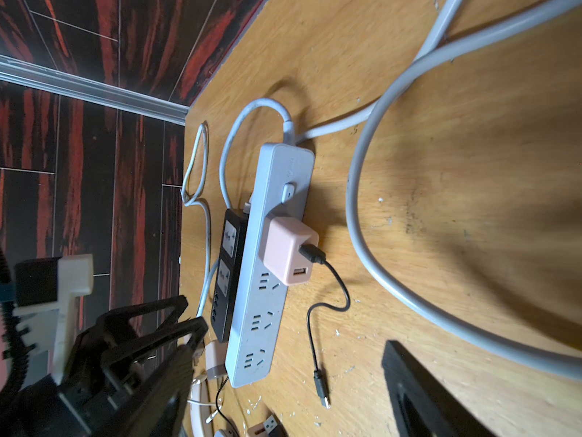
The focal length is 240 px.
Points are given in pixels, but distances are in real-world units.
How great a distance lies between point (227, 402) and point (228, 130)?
0.381m

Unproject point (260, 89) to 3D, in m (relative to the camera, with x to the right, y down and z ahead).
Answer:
(-0.037, -0.148, 0.299)

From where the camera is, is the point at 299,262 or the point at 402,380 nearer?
the point at 402,380

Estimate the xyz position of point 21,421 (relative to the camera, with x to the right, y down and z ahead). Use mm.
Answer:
(-191, 134, 167)

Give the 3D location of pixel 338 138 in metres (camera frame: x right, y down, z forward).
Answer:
(0.037, -0.058, 0.193)

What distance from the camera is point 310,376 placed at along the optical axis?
0.698ft

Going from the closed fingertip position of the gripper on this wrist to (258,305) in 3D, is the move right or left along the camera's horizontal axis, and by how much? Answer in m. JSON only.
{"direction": "left", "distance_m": 0.032}

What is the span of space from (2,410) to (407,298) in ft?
0.906

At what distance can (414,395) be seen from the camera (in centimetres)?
7.3

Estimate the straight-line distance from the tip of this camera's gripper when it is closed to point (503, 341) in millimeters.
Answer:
83

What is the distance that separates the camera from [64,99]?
21.97 inches

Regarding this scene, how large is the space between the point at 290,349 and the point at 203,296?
24.2cm

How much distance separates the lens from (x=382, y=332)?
0.520ft

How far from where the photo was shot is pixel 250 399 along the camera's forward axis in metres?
0.300

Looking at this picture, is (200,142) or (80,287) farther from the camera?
(200,142)

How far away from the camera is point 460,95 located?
0.416 ft

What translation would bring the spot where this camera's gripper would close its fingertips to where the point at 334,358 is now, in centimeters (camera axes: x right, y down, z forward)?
(3.2, 5.1, 9.6)

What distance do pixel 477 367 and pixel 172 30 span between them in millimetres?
532

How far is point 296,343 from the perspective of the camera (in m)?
0.229

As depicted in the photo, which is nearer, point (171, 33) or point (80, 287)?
point (80, 287)

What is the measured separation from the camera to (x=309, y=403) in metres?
0.213

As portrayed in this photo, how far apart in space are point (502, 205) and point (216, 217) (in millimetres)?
375

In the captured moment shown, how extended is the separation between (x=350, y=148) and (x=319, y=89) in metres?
0.067

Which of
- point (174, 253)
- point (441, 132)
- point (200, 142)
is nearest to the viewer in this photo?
point (441, 132)

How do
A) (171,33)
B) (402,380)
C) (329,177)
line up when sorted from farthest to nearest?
(171,33), (329,177), (402,380)

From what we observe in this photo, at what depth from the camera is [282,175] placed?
0.199 m

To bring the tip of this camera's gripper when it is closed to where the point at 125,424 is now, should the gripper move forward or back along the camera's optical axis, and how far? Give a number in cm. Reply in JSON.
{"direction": "back", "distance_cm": 3.8}
